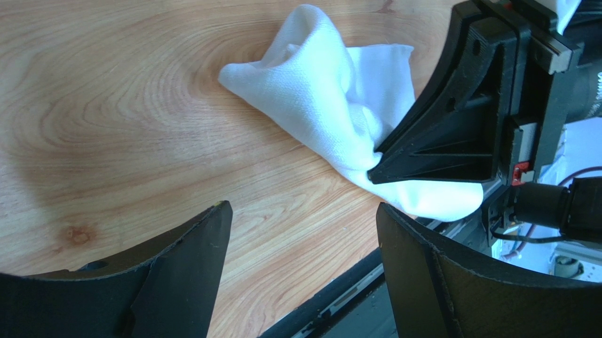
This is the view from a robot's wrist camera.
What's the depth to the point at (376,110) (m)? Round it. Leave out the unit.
0.25
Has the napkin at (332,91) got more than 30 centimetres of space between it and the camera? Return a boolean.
false
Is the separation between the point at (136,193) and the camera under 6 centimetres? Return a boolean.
false
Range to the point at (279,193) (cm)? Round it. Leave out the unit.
21
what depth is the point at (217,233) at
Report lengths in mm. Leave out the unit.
127
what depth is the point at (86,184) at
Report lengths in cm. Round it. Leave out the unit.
14
